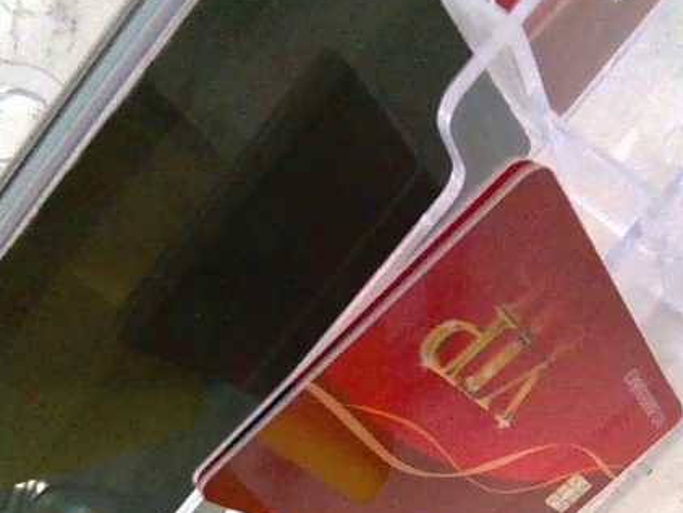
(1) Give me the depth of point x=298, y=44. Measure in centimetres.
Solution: Approximately 6.8 cm.
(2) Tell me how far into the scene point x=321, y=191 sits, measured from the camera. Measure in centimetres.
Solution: Approximately 7.7 cm.
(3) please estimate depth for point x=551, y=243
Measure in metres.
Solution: Approximately 0.073 m.
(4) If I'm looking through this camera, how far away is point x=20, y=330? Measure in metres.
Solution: Approximately 0.069 m.
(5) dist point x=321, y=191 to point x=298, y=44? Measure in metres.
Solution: Approximately 0.017 m.
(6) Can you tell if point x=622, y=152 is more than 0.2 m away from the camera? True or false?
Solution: False.
